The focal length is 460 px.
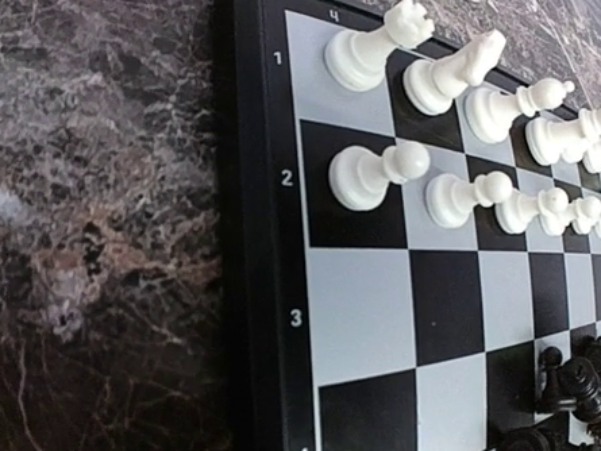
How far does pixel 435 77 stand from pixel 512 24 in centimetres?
13.5

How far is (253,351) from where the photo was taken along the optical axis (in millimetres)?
98

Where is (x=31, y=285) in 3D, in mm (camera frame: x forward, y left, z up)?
(86, 57, -12)

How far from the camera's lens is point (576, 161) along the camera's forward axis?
19.3 cm

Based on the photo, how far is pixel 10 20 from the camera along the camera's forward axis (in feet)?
0.303

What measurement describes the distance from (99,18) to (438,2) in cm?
14.8

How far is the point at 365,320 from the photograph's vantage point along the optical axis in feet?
0.370

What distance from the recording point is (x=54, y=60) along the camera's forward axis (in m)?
0.097

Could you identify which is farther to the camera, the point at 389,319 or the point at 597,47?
the point at 597,47

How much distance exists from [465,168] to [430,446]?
87 mm

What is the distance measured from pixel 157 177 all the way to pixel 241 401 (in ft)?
0.183

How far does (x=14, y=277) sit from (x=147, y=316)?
0.103 feet

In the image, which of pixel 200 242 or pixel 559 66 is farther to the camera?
pixel 559 66

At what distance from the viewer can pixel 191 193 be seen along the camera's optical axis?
110mm

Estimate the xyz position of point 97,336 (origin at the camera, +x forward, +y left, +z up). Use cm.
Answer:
(9.2, 4.4, -2.4)

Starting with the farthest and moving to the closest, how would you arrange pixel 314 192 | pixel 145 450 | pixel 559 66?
pixel 559 66 > pixel 314 192 > pixel 145 450

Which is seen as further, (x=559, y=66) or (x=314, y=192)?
(x=559, y=66)

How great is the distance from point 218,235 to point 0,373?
0.060m

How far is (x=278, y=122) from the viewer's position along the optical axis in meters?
0.113

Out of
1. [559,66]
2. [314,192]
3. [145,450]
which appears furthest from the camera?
[559,66]

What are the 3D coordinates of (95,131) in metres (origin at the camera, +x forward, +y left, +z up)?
(0.100, 0.048, 0.023)

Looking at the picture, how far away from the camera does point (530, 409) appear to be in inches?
5.73

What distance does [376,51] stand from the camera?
123 millimetres
